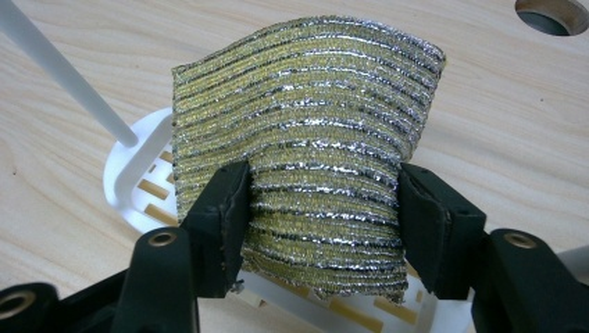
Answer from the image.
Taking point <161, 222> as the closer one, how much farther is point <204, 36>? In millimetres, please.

Looks like 77 mm.

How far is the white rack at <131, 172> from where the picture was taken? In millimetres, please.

141 mm, roughly.

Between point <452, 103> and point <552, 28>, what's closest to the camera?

It looks like point <452, 103> is nearer.

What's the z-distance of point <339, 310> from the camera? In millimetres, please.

The camera is 123 mm from point <339, 310>.

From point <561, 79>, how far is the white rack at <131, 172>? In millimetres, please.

I'd say 256 mm.

